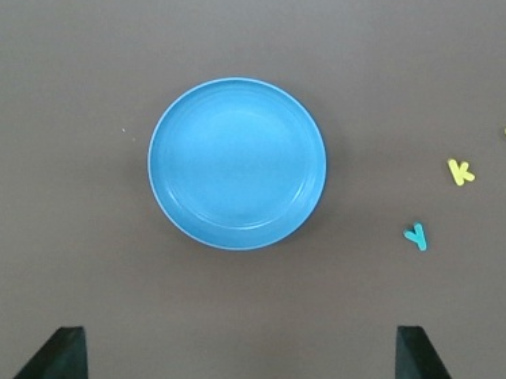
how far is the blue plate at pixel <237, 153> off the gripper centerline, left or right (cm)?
Approximately 3.5 centimeters left.
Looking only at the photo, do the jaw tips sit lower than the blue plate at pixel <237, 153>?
Yes.
